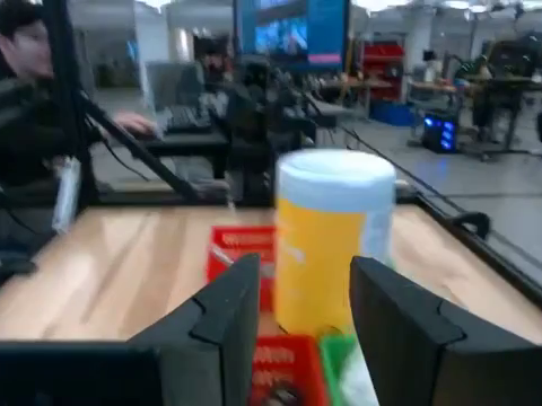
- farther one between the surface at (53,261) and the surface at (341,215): surface at (53,261)
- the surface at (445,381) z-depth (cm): 6
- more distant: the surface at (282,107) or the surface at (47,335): surface at (282,107)
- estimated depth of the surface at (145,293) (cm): 50
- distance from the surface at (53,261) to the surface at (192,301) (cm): 60
